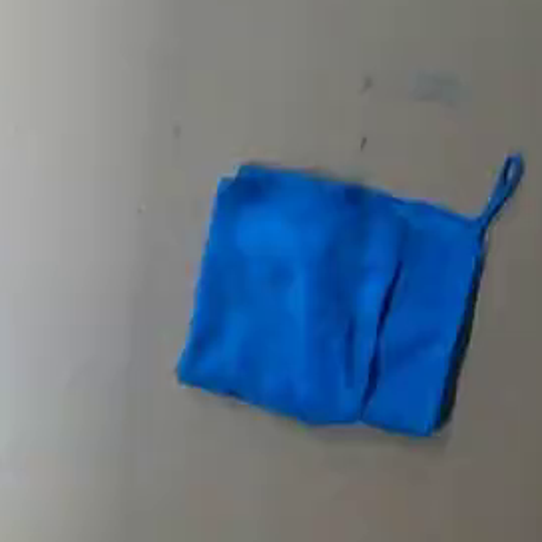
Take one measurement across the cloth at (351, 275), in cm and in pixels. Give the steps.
Real size ≈ 17.0 cm
Edges: (207, 243), (473, 303)
Size in the image = sqrt((473 - 207)^2 + (303 - 243)^2) = 273 px
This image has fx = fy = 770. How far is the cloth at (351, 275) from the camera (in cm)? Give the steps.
Depth = focal length * real size / size in the image = 770 * 17.0 / 273 = 47.9 cm
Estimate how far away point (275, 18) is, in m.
0.474
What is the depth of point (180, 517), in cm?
51.7
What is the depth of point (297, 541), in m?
0.514
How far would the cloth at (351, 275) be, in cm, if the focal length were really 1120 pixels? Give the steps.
Depth = focal length * real size / size in the image = 1120 * 17.0 / 273 = 69.7 cm
